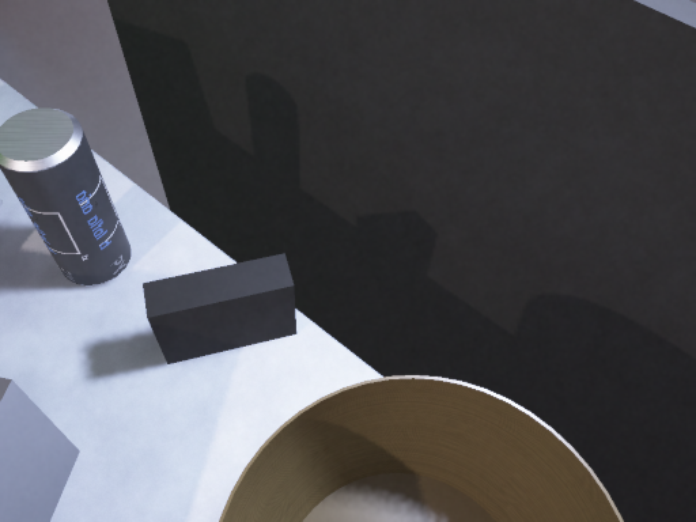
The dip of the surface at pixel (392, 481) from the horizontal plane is 0°.
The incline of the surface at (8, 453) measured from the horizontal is 90°.
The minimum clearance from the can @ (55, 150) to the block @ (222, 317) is 6 cm.
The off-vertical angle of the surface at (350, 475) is 26°.
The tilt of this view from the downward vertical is 34°.
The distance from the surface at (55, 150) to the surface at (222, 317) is 14 cm.
